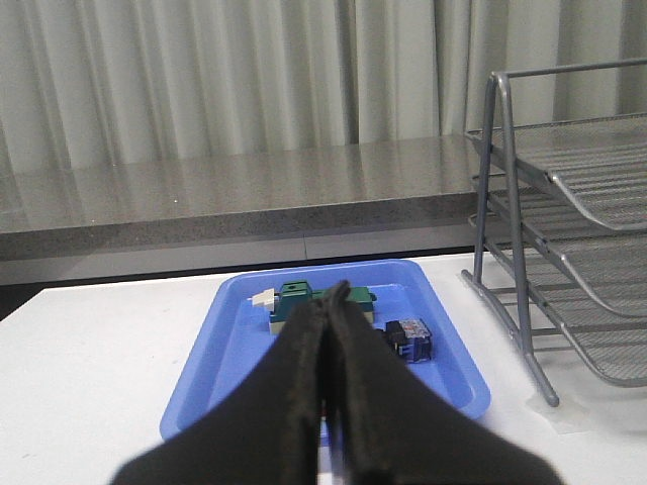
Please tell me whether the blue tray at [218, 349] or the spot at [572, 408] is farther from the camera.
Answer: blue tray at [218, 349]
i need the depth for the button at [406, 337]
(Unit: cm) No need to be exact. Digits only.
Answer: 48
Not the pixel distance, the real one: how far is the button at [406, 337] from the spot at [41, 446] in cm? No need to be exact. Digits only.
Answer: 34
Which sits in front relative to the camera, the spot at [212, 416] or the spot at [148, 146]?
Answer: spot at [212, 416]
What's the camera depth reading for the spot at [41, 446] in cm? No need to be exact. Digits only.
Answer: 43
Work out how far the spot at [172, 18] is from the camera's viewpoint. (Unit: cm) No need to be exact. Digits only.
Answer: 120
